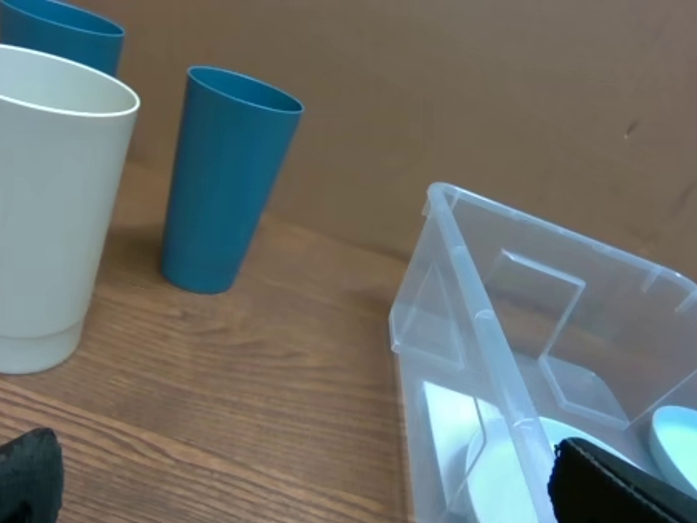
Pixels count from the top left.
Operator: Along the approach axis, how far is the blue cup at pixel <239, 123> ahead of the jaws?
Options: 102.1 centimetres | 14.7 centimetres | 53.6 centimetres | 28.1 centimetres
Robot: 28.1 centimetres
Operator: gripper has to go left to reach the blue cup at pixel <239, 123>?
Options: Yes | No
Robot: Yes
